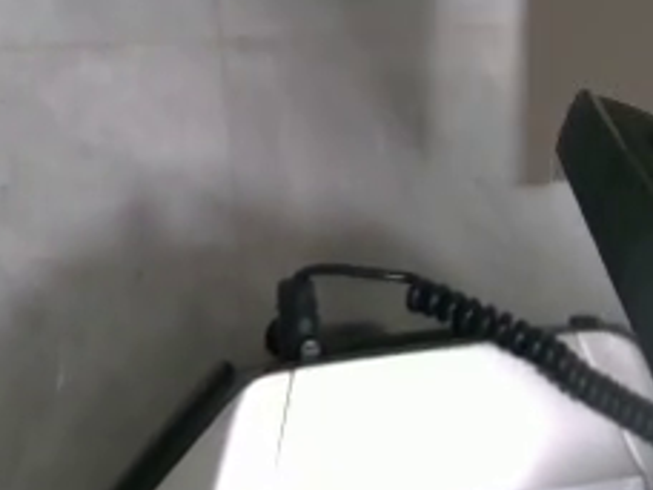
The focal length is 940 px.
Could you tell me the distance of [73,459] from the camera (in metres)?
0.696

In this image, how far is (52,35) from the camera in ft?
2.323

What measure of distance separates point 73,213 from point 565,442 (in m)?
0.385

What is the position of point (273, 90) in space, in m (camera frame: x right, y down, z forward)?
(-0.048, -0.127, 0.762)

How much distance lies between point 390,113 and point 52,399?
1.190ft

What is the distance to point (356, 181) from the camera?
0.780 meters

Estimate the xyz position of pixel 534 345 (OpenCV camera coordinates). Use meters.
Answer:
(0.112, 0.056, 0.555)

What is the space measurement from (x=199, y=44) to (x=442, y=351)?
0.345 m

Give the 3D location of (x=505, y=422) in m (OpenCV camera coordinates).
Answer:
(0.095, 0.099, 0.552)

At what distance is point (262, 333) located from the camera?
746 mm

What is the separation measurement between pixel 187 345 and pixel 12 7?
305mm

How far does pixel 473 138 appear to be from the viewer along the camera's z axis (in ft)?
2.675

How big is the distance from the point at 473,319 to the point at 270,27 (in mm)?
331

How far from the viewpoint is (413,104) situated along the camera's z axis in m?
0.800

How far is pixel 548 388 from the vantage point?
0.559 m

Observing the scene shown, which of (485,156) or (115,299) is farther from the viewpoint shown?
(485,156)

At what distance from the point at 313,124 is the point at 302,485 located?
345 millimetres

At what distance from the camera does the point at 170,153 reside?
73.2cm

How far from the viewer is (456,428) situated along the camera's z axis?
543 mm
